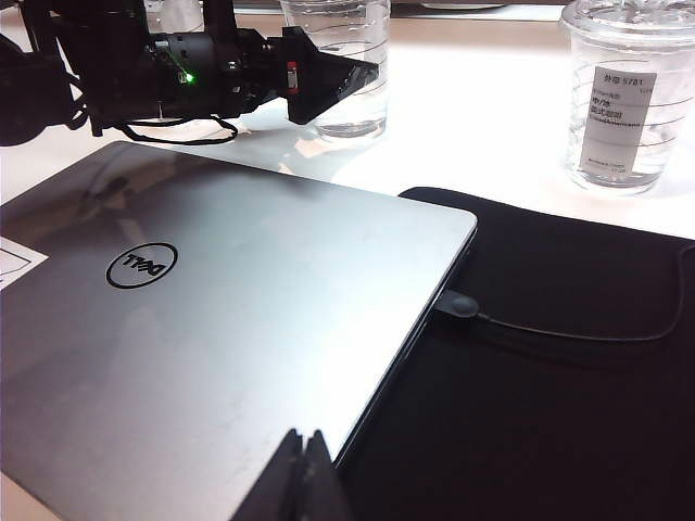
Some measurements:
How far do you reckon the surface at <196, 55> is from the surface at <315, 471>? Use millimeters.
317 millimeters.
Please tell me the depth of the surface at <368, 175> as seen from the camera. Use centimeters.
37.9 centimeters.
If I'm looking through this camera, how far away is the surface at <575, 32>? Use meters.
0.276 meters.
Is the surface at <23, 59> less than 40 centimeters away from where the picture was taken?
Yes.
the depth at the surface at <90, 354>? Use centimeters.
23.3 centimeters.
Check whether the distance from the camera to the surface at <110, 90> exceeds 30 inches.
No.
